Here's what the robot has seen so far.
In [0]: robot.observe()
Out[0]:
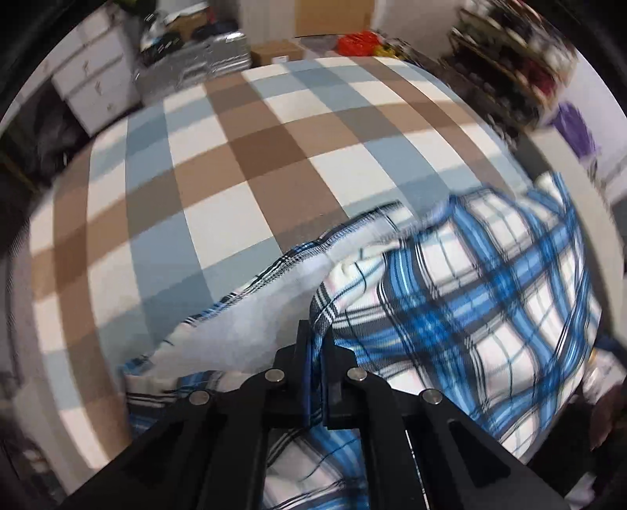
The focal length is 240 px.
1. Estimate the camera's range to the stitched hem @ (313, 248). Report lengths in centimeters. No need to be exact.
~14 centimetres
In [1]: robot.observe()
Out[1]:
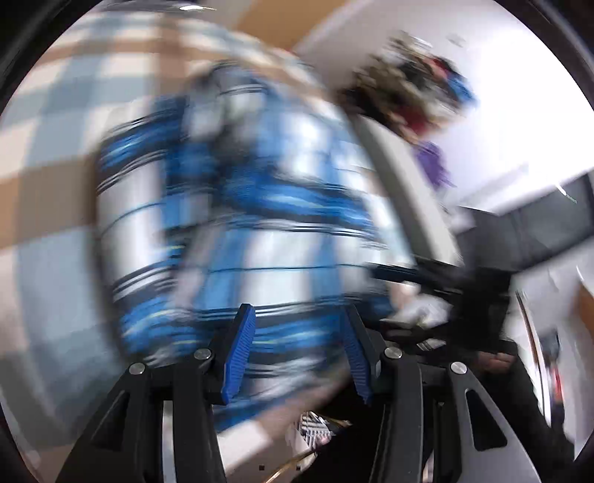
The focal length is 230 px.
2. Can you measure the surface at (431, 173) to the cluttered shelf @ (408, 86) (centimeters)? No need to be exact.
~55 centimetres
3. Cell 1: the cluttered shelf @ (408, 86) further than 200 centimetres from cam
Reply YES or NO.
NO
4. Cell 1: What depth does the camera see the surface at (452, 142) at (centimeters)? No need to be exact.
~108 centimetres
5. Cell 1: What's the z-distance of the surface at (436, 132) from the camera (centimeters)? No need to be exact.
~113 centimetres
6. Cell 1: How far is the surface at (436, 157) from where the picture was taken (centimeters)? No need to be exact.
~106 centimetres
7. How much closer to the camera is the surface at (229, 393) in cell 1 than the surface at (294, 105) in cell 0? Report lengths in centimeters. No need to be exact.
13 centimetres
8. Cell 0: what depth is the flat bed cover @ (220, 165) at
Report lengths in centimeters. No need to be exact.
~16 centimetres
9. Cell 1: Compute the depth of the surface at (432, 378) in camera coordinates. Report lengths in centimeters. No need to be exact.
~6 centimetres
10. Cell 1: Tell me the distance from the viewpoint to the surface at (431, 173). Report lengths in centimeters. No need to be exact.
~110 centimetres
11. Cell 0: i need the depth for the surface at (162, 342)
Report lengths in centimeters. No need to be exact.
~12 centimetres
